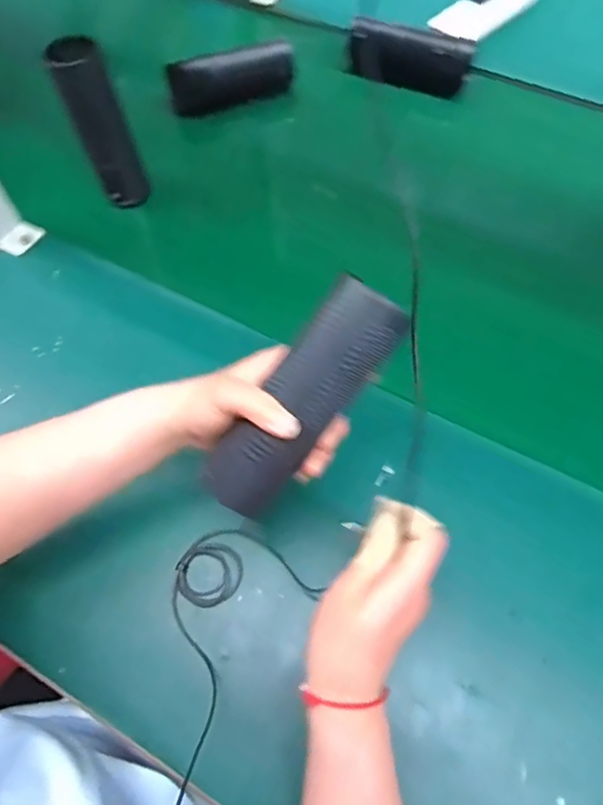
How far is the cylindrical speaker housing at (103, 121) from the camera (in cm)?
57.1
